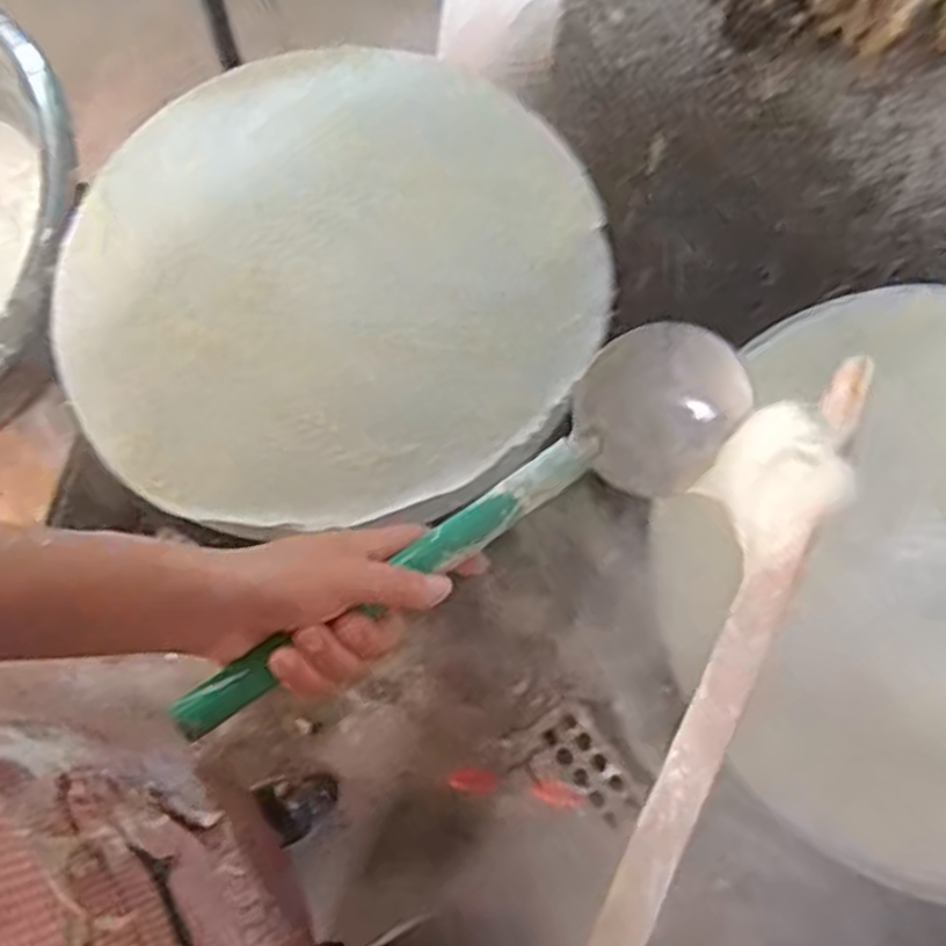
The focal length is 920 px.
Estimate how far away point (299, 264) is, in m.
0.63
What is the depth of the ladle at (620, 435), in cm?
46.4
